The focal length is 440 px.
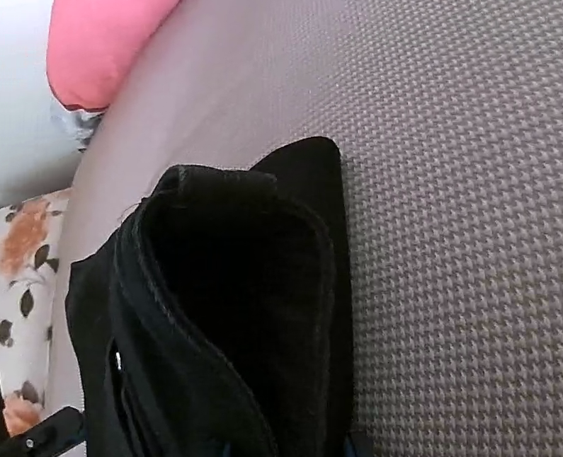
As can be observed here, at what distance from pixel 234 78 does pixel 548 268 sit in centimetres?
21.0

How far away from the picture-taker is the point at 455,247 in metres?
0.10

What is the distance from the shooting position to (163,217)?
0.10 m

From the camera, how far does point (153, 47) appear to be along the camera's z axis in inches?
18.74

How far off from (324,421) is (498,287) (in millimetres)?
55

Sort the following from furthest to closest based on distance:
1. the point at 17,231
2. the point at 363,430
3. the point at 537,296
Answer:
the point at 17,231, the point at 363,430, the point at 537,296

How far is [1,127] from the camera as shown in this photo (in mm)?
773

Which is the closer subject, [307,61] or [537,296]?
[537,296]

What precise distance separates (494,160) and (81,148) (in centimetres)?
78.8

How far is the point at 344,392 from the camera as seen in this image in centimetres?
11.4

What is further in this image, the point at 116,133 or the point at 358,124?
the point at 116,133

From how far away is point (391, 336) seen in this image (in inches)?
4.43

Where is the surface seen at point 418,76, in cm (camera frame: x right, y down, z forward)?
(4.2, -5.0, 12.9)

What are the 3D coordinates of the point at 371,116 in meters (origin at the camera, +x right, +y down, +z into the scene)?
(0.030, -0.039, 0.143)

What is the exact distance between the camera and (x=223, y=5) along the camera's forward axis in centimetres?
30.9

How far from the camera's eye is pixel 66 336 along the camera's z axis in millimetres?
547

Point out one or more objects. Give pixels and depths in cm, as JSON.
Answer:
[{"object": "floral cushion", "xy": [13, 292], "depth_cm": 74.6}, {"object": "pants", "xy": [246, 313], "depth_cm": 11.6}]
